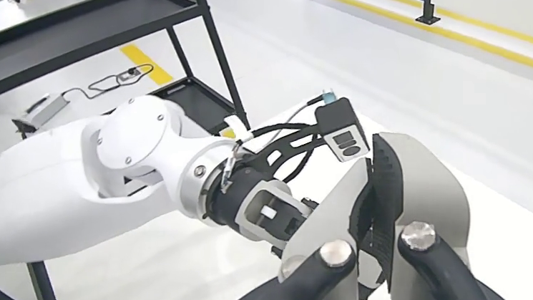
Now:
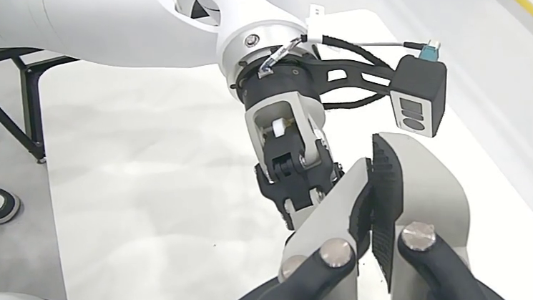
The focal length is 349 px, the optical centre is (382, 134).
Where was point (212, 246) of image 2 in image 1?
out of view
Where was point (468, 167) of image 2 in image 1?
hidden
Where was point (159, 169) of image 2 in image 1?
out of view
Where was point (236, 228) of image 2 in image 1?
out of view
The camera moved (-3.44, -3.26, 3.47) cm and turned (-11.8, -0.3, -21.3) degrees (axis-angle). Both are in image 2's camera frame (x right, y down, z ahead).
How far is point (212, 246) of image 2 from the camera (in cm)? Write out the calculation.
In image 1: out of view, so can't triangulate
Depth by eye ~ 41.3 cm
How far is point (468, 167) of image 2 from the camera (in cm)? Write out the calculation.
In image 1: hidden, so can't triangulate
Depth by eye ~ 55.1 cm
